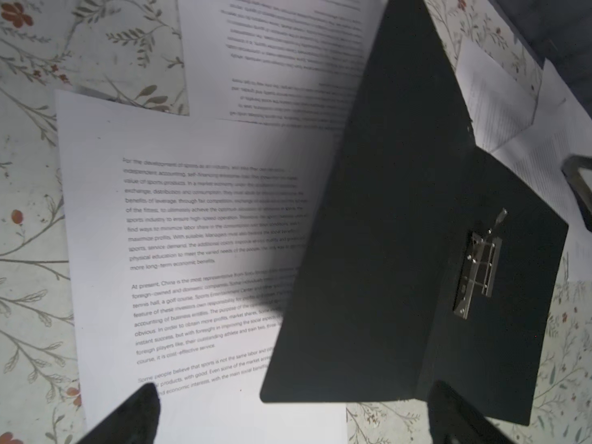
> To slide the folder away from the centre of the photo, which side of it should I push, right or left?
left
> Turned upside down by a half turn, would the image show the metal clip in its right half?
no
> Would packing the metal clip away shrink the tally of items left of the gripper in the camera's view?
no
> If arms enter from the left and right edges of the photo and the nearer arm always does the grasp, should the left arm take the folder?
no
